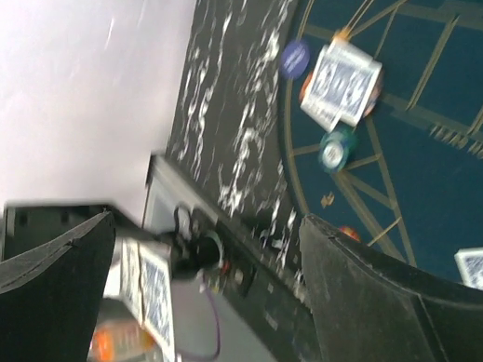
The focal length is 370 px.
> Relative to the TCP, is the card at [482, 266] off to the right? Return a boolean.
true
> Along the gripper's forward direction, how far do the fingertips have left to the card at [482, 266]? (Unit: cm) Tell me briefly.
6.8 cm forward.
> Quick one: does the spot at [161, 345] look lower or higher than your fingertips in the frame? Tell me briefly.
In the frame, the spot at [161, 345] appears lower than the fingertips.
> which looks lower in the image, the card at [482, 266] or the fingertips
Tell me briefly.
In the image, the card at [482, 266] appears lower than the fingertips.
